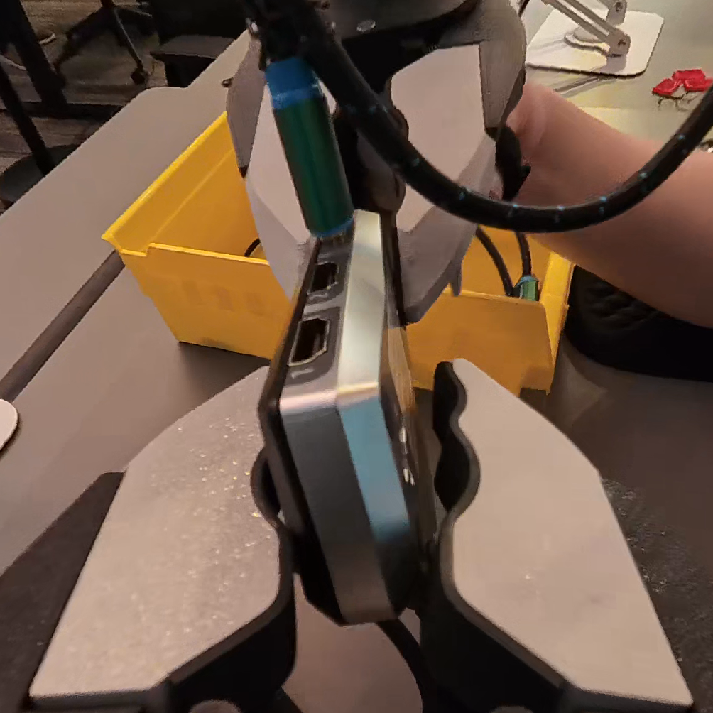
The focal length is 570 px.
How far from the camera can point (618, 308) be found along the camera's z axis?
0.421 meters

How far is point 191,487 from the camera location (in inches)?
3.49

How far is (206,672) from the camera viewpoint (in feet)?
0.203

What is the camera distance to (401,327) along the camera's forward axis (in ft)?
0.456

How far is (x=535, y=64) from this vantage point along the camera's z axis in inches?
32.84

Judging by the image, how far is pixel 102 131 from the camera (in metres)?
0.733

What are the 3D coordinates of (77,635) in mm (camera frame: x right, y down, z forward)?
(-33, 33, 65)

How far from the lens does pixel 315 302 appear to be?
4.13 inches

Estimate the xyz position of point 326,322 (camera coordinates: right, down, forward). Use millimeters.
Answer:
(-5, -5, 98)

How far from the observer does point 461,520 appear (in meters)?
0.082

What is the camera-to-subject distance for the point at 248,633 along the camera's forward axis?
65 mm
